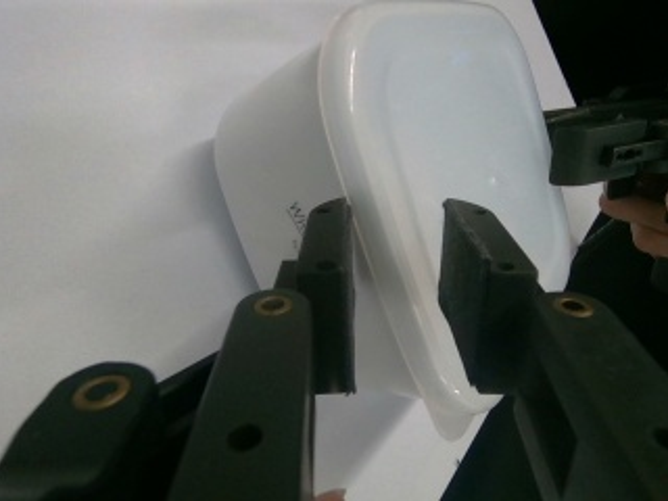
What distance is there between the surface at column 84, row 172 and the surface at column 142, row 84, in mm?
That's roughly 37 millimeters.

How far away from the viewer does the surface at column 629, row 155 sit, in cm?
I'd say 17.5 centimeters.

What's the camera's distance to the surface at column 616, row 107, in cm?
It's roughly 19.7 centimeters from the lens.

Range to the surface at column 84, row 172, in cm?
It's roughly 13.1 centimeters from the lens.

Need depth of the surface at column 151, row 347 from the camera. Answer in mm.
I'd estimate 131 millimeters.

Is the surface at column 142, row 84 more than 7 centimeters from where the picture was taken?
Yep

